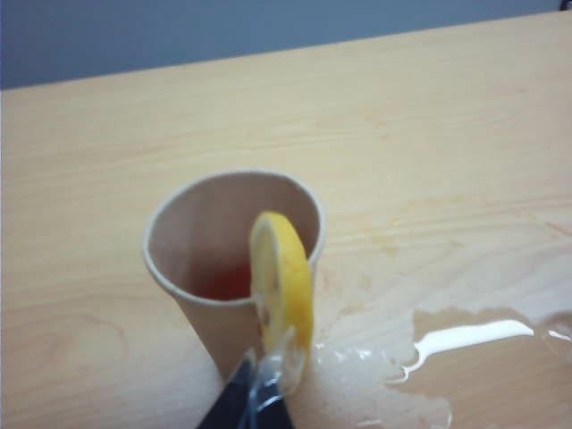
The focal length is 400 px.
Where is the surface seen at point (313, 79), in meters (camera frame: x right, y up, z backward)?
(0.022, 0.156, -0.463)

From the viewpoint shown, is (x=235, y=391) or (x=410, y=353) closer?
(x=235, y=391)

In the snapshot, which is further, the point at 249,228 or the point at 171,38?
the point at 171,38

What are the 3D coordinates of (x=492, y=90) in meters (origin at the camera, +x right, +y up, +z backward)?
(0.204, 0.128, -0.419)

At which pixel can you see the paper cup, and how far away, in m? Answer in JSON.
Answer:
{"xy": [206, 305], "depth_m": 0.136}

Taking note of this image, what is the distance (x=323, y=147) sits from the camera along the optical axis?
36.1cm

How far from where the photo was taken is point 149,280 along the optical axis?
10.37 inches

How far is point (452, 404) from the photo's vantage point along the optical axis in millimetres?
196

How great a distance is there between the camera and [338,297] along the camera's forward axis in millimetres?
244

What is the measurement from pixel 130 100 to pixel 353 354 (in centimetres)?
37.4

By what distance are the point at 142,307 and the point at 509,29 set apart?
0.563 meters

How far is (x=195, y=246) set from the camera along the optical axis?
0.193m

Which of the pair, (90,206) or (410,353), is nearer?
(410,353)

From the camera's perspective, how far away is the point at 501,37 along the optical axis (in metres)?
0.518

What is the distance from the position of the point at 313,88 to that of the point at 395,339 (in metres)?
0.307

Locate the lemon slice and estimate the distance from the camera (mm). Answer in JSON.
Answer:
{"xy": [281, 278], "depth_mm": 111}

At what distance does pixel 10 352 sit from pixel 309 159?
246mm

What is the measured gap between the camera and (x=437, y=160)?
337 millimetres

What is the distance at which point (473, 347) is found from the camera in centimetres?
21.6
